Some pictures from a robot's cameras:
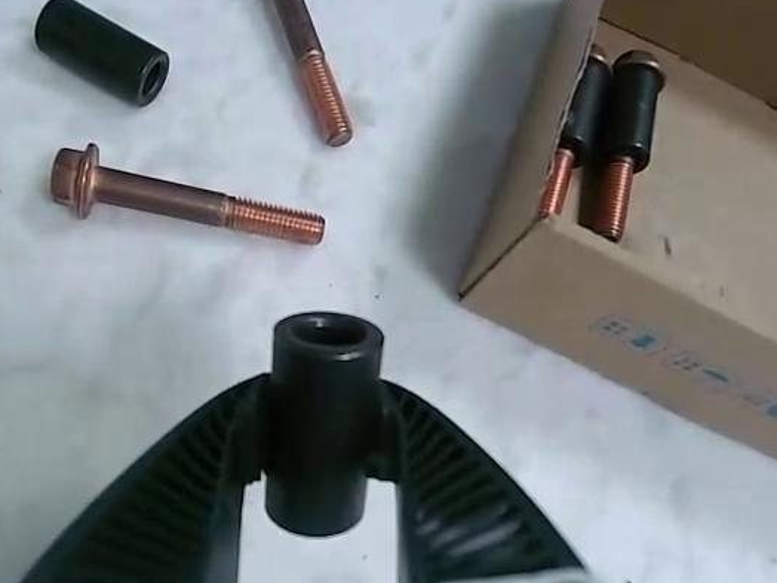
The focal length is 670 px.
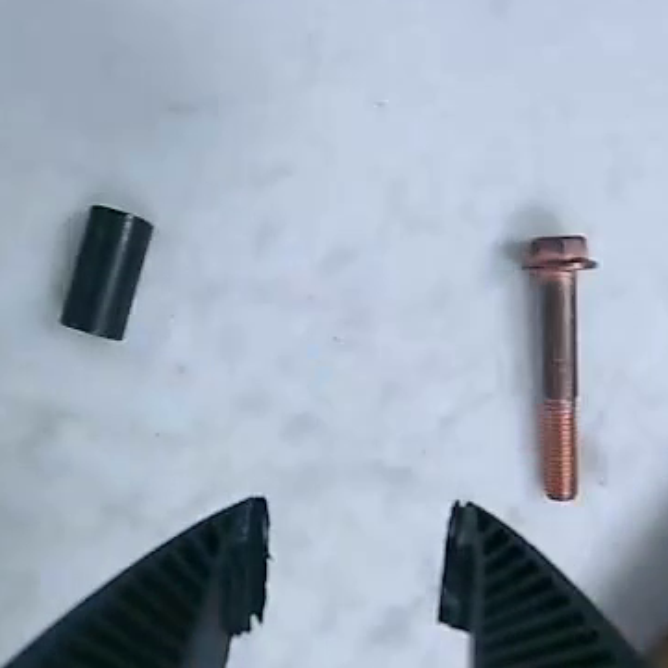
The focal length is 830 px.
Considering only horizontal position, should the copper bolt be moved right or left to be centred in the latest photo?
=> left
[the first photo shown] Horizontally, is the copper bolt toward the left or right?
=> left
